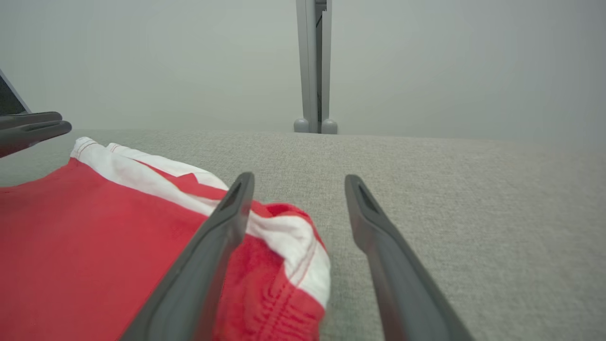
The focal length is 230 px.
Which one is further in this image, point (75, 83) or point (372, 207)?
point (75, 83)

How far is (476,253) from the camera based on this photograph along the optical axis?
0.465 ft

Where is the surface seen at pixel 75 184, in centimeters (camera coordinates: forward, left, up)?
(22.1, 22.6, -1.7)

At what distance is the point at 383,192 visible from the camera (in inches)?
7.42

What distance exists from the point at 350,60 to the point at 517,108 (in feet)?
1.169

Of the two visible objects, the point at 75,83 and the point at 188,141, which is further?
the point at 75,83

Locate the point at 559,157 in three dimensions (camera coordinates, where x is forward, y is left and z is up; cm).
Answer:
(22.2, -26.1, 1.0)

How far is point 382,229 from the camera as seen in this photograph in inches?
3.01

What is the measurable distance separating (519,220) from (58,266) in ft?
1.069

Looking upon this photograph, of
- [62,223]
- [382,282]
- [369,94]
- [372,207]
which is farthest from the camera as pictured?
[369,94]

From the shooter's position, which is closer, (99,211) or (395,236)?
(395,236)

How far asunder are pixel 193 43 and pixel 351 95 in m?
0.374

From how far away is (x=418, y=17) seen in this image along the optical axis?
40.7cm

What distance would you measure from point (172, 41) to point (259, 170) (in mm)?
488

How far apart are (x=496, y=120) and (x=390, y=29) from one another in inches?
11.73

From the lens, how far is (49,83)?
66.4 centimetres

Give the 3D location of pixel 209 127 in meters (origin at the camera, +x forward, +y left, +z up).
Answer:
(0.640, 0.259, 0.114)

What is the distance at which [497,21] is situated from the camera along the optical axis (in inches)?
15.06

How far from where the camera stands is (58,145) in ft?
0.996

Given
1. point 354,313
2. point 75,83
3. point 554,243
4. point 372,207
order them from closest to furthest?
point 372,207 < point 354,313 < point 554,243 < point 75,83

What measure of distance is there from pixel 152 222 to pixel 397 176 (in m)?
0.208

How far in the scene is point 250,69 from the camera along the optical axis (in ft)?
1.717

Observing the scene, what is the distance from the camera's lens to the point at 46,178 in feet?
0.765
